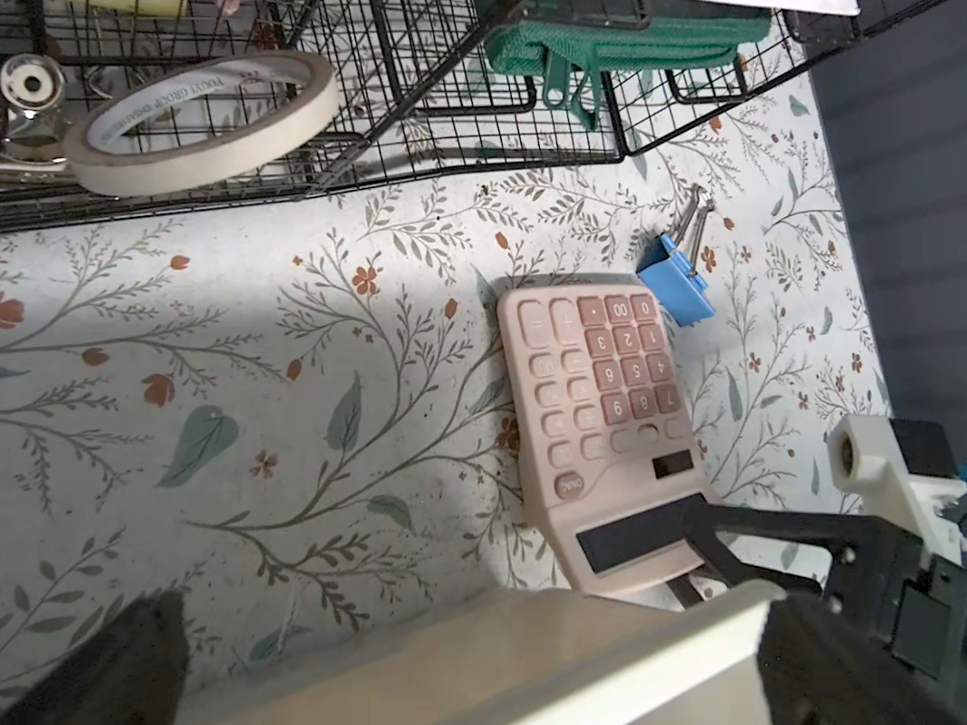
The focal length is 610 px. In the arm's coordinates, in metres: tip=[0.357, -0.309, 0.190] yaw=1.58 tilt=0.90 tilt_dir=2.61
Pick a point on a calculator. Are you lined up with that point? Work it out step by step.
Calculator: pixel (604, 415)
Spot straight below the gripper: (221, 528)
Offset right in the picture ≈ 0.180 m
Offset up in the picture ≈ 0.044 m
Picture right, in the arm's axes = (cos(yaw), sin(yaw)) = (cos(1.58), sin(1.58)) = (-0.009, 1.000)
Picture up, in the arm's axes = (-sin(yaw), cos(yaw)) = (-1.000, -0.009)
Move = offset right * picture right + offset up * picture up = 0.180 * (-0.009, 1.000) + 0.044 * (-1.000, -0.009) = (-0.046, 0.180) m
New position = tip + move = (0.357, -0.309) + (-0.046, 0.180) = (0.311, -0.129) m
Distance to move = sqrt((-0.046)^2 + 0.180^2) = 0.186 m
Lined up (within 0.02 m)? 0.186 >= 0.02, so no
